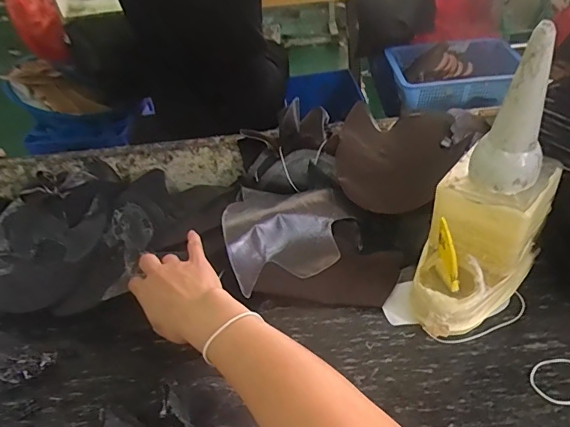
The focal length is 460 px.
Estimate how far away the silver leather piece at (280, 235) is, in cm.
58.2
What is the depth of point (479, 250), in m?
0.449
